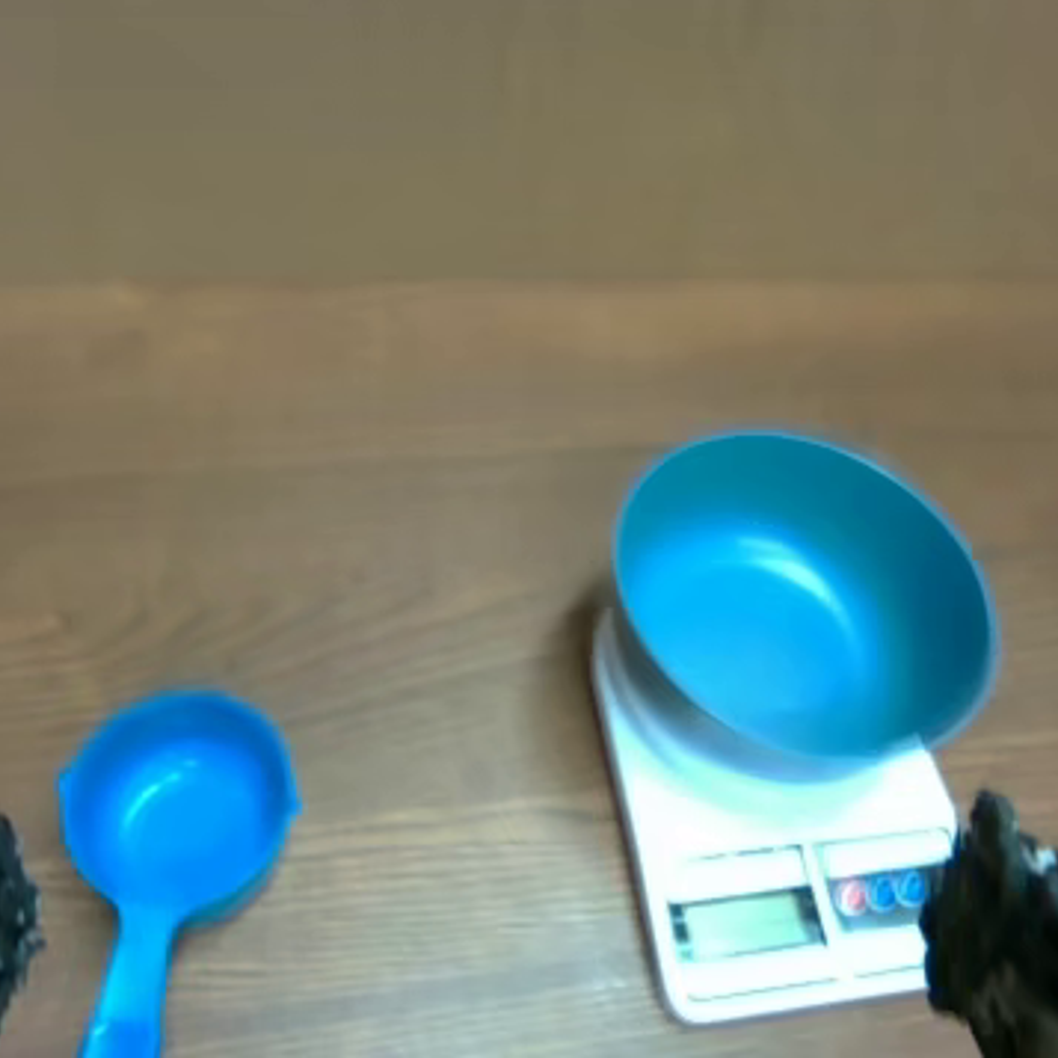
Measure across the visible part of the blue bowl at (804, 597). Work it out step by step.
Actual size ≈ 16.8 cm
Opposite edges: (638, 482), (975, 713)
Size in pixels = √((975 - 638)² + (713 - 482)²) = 409 px
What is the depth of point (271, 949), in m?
0.391
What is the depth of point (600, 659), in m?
0.469
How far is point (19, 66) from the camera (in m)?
0.504
